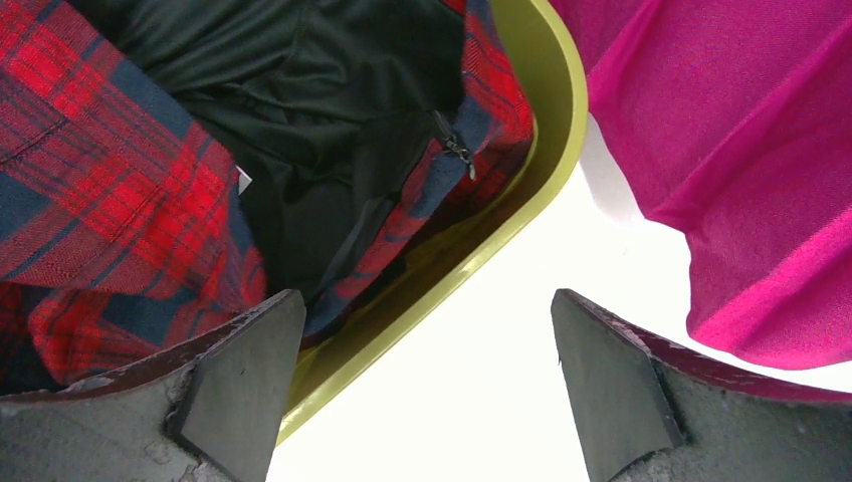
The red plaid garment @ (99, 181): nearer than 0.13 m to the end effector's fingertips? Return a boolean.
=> false
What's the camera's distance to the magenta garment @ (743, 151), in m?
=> approximately 0.222 m
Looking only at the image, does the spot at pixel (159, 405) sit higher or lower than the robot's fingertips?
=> lower
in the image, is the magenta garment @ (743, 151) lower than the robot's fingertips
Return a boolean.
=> false
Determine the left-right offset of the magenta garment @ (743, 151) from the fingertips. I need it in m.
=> 0.163 m to the right
